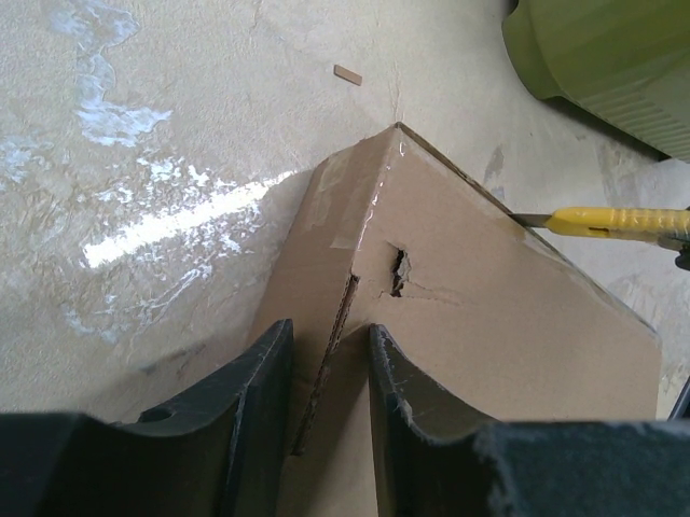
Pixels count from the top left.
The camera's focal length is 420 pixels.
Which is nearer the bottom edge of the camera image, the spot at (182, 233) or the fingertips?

The fingertips

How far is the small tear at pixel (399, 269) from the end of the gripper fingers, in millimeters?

34

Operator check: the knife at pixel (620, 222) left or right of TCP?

right

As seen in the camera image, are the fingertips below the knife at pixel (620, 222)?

Yes

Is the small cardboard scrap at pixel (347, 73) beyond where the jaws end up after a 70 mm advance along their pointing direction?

Yes

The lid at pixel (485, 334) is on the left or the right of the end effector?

right

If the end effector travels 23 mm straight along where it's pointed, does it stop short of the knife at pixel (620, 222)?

Yes

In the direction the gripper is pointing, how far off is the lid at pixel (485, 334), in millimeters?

15

